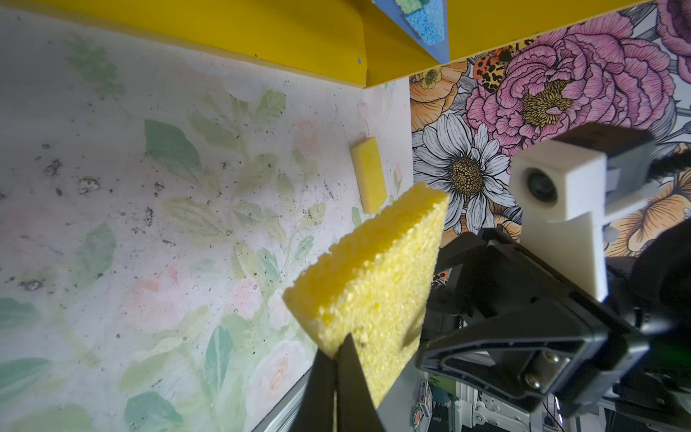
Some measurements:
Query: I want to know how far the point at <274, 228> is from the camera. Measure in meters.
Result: around 0.270 meters
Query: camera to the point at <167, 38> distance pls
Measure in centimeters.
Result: around 17.8 centimeters
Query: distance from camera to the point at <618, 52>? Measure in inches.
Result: around 19.9 inches
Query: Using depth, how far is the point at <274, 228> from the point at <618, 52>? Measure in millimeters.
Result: around 771 millimeters
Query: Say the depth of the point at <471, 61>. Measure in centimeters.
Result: around 64.8 centimeters
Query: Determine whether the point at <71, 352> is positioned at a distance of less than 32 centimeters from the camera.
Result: yes
